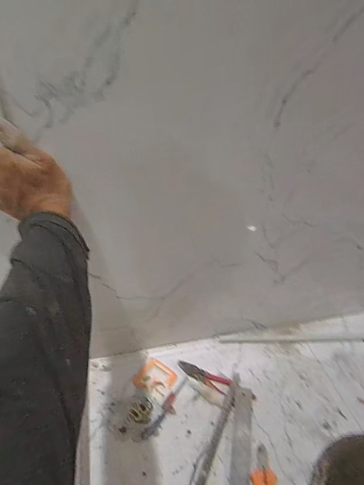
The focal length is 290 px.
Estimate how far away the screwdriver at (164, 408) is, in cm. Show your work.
Edges: (186, 378), (141, 440)
True size across the line of sight ≈ 16.7 cm
Size in the image = √((186 - 141)² + (440 - 378)²) = 77 px
Depth = focal length × true size / size in the image = 290 × 16.7 / 77 = 62.9 cm
